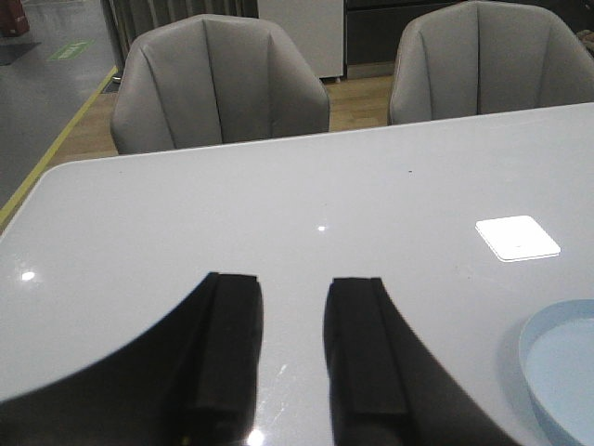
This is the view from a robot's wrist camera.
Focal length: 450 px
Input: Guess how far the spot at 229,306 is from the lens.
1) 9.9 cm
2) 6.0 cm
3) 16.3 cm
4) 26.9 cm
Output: 1
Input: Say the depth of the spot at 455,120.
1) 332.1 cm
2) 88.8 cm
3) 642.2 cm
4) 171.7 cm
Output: 2
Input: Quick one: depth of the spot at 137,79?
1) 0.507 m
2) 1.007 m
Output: 2
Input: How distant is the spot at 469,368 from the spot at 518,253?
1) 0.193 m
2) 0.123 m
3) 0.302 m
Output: 1
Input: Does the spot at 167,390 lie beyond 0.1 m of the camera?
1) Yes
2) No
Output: 2
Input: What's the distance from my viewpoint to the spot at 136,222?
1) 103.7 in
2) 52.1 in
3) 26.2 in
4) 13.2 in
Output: 3
